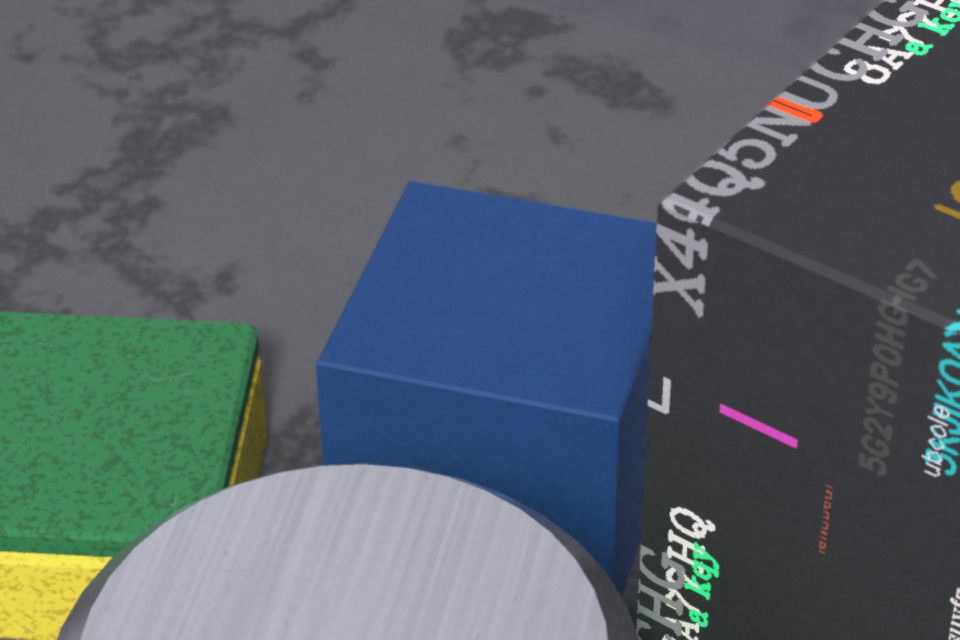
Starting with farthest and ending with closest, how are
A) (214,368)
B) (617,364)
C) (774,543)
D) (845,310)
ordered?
1. (214,368)
2. (617,364)
3. (774,543)
4. (845,310)

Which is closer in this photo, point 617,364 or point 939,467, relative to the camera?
point 939,467

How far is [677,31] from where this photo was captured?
2203 millimetres

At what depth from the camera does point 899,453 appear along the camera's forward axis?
0.267 meters

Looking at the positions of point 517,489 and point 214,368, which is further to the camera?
point 214,368

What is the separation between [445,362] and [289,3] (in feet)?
0.650

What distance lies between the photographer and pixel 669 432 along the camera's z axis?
28.9 centimetres

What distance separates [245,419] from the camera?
440 mm

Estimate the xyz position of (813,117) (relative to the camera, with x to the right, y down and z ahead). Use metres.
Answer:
(0.038, -0.023, 0.280)

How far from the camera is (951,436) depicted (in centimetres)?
26.1

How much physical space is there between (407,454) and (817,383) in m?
0.153

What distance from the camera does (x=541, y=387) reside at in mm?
400

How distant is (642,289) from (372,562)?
15.3 cm

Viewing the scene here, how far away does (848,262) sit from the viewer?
260 mm

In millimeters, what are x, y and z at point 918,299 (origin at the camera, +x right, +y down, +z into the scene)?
(46, -2, 255)

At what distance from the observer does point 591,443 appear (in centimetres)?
39.9
